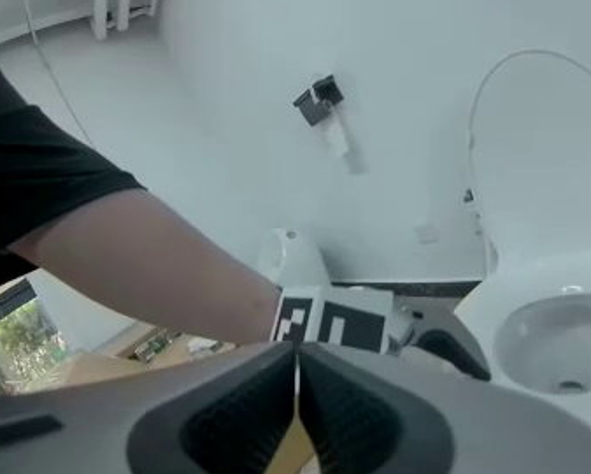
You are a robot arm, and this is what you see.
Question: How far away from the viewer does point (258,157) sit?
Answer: 1.50 m

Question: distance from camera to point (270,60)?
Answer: 1.08 m

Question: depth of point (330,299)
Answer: 0.17 m

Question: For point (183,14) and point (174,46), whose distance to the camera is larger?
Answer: point (174,46)

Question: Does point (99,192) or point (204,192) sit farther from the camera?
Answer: point (204,192)

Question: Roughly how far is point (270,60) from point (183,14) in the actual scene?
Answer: 0.89 m

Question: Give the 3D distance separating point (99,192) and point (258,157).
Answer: 1.39 m

